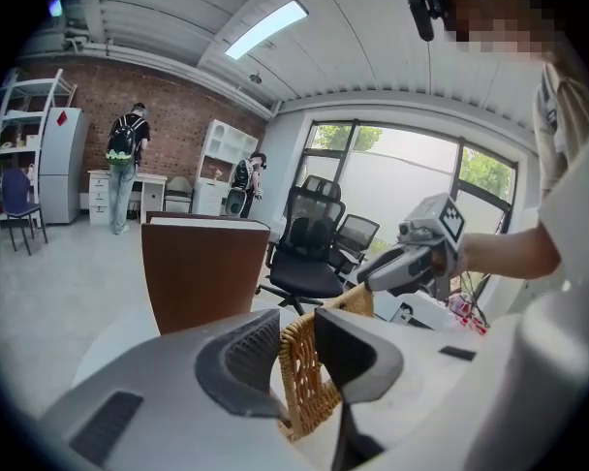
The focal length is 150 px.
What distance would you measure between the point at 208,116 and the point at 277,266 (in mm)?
3061

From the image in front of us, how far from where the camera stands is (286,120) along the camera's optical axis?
264.0cm

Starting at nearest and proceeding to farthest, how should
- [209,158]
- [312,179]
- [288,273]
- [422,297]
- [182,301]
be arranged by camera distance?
1. [182,301]
2. [288,273]
3. [312,179]
4. [422,297]
5. [209,158]

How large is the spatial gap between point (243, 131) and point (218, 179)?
120.1 centimetres

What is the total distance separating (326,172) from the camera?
2.524 meters

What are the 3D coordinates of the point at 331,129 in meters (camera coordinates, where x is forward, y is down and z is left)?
(2.397, -2.040, -0.712)

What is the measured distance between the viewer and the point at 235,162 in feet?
8.788

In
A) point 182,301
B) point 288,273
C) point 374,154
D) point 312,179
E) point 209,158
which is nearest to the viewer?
point 182,301

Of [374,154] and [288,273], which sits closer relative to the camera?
[288,273]

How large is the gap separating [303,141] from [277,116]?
0.997m

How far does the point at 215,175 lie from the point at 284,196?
4.844 feet

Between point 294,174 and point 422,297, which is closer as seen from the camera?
point 422,297

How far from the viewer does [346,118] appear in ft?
6.917

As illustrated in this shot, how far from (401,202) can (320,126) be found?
2.144m

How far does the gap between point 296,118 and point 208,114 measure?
171.4 cm

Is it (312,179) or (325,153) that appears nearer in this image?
(312,179)

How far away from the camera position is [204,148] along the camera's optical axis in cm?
214.2

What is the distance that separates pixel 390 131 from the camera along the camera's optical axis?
1781 mm

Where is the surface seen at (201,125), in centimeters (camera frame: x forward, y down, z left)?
(206.6, -204.5, 171.8)

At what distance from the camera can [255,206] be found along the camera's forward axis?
325.7cm

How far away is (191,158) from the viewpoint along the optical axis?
221.5 centimetres

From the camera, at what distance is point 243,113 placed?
97.69 inches

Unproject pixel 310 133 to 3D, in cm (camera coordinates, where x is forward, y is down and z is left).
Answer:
(261.8, -209.1, -32.3)
